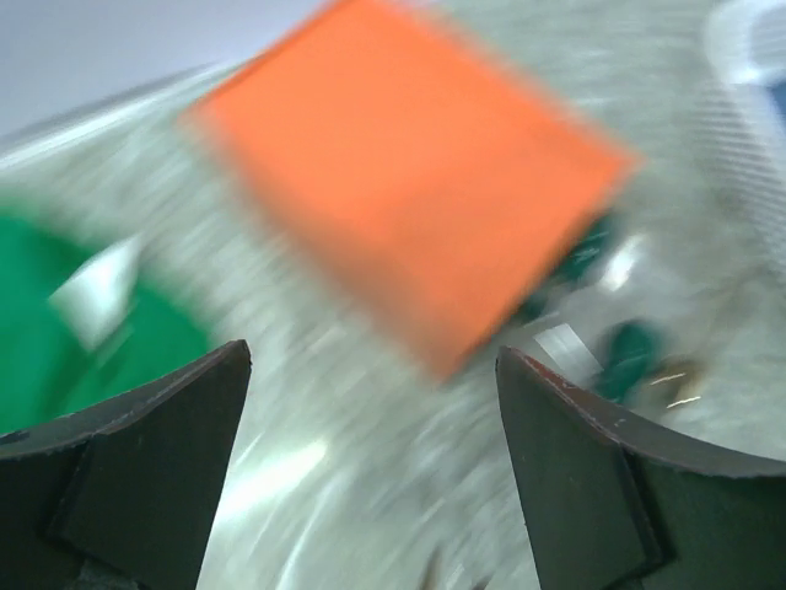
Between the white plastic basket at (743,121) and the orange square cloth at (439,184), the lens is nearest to the orange square cloth.
